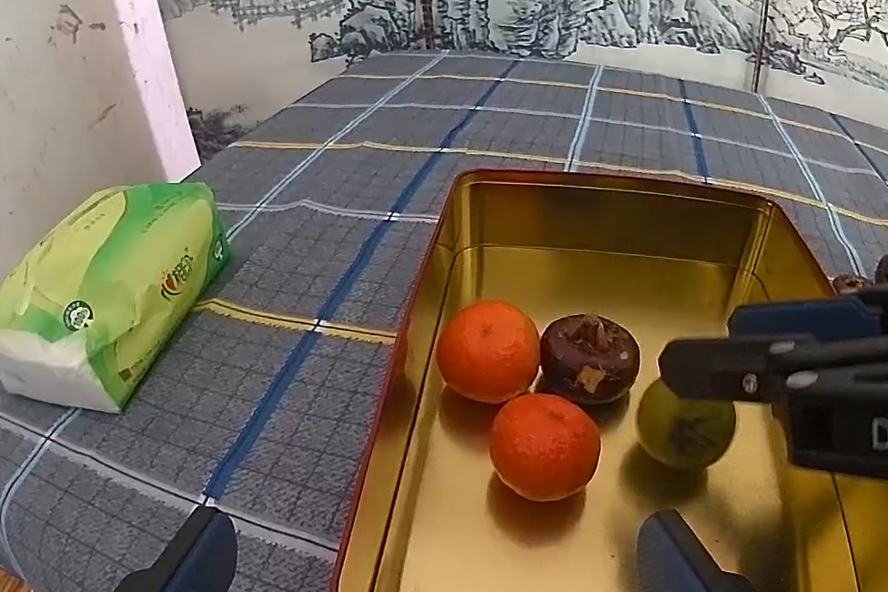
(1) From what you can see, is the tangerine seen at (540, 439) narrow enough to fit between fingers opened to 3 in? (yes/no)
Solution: Yes
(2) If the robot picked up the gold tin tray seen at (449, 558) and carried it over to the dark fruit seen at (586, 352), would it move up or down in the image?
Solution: Up
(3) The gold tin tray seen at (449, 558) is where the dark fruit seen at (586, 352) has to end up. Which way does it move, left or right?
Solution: Left
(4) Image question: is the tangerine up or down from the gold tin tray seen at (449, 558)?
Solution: Up
